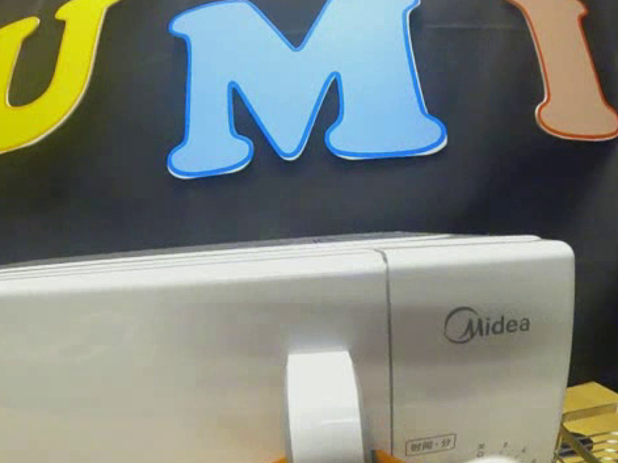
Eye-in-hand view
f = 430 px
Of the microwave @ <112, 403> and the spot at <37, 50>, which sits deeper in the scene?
The spot at <37, 50> is farther.
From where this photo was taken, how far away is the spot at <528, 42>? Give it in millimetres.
Estimated at 478 mm.
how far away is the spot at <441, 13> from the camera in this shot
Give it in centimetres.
49.3 cm.
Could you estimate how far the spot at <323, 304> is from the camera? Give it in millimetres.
Roughly 130 mm from the viewpoint.
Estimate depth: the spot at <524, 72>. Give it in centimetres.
47.5 cm from the camera.
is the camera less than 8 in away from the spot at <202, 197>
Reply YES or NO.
NO.
